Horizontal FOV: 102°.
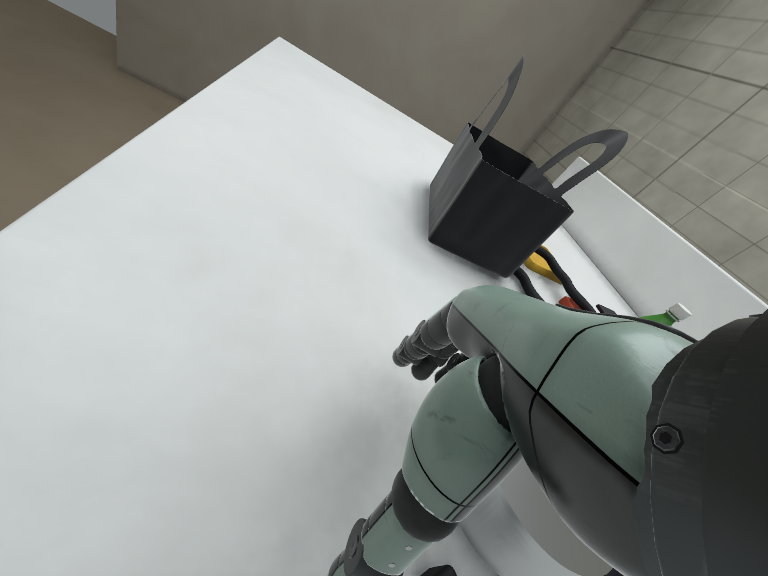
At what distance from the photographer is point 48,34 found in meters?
1.53

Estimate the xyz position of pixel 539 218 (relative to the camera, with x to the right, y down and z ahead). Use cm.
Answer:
(20.7, -9.3, 41.5)

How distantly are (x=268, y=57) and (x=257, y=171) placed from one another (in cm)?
47.1

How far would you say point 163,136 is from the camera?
311 mm

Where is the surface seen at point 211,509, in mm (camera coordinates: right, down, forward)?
(-82, 105, 148)

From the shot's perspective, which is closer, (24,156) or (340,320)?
(340,320)

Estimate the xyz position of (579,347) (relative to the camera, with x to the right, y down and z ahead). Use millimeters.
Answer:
(40, 12, 63)

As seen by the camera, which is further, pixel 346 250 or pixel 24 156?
pixel 24 156

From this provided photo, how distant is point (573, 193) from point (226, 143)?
1.09 metres

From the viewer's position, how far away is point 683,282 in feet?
2.32

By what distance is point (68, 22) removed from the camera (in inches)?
66.59

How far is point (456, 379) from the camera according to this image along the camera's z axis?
8.8cm

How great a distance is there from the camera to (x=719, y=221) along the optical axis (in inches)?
40.94

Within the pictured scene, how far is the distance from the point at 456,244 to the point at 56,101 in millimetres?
1794

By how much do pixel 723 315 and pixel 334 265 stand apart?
808 mm

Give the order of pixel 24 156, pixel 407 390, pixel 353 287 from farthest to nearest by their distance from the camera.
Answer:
pixel 24 156, pixel 353 287, pixel 407 390

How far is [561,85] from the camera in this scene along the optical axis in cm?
180.2

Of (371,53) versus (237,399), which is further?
(371,53)

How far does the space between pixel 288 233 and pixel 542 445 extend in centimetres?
29.1

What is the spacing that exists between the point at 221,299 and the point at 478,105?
207.5 cm

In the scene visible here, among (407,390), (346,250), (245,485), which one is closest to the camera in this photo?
(245,485)

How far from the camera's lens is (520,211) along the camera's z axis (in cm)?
41.2

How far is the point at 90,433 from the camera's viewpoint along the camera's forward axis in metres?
0.14
